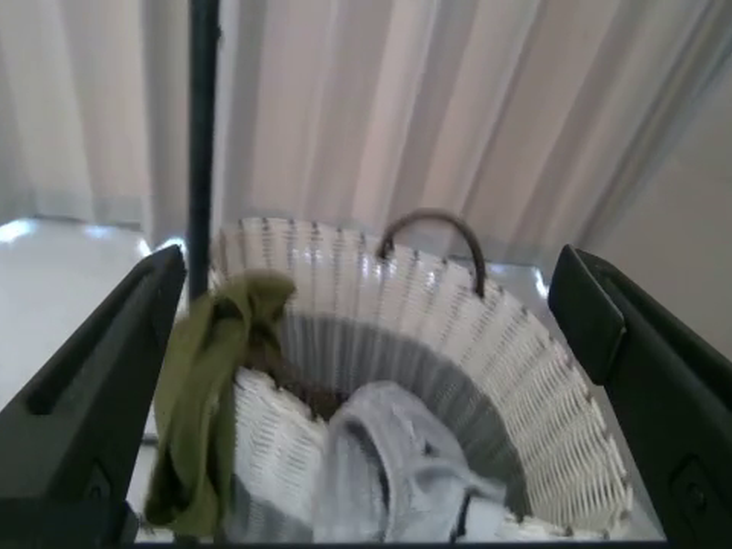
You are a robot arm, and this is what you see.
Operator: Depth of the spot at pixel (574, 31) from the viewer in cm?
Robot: 118.3
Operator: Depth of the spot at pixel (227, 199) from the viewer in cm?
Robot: 121.3
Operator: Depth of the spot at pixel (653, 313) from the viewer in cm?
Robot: 18.0
